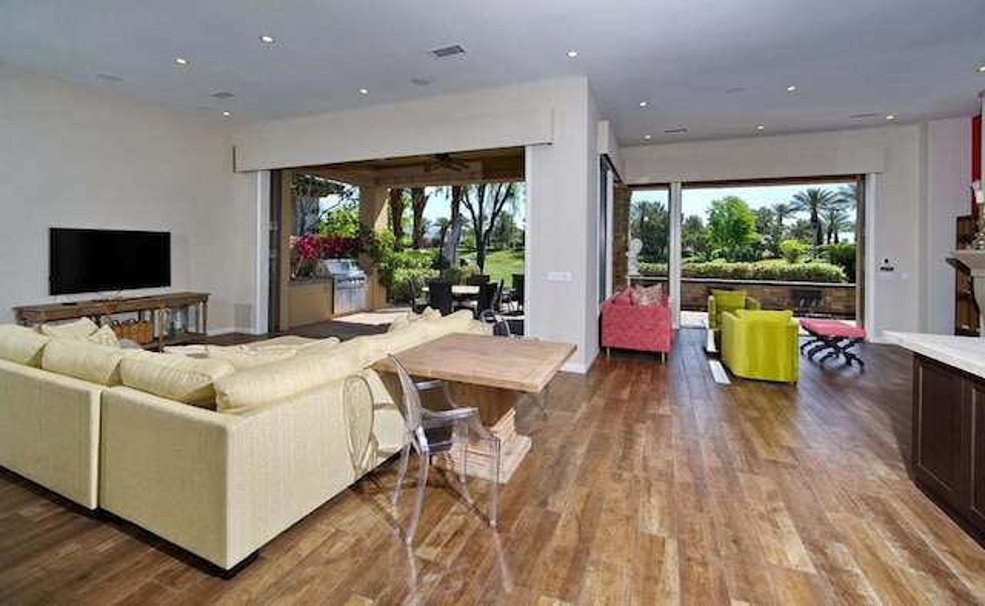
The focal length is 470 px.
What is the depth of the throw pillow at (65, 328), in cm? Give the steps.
Opposite edges: (40, 333), (96, 324)
Actual size ≈ 38.2 cm
Size in pixels = √((96 - 40)² + (333 - 324)²) = 57 px
Distance = focal length · actual size / size in pixels = 470 · 38.2 / 57 = 315.0 cm
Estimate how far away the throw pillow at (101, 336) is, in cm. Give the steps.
Opposite edges: (86, 337), (120, 344)
Actual size ≈ 23.6 cm
Size in pixels = √((120 - 86)² + (344 - 337)²) = 35 px
Distance = focal length · actual size / size in pixels = 470 · 23.6 / 35 = 316.9 cm
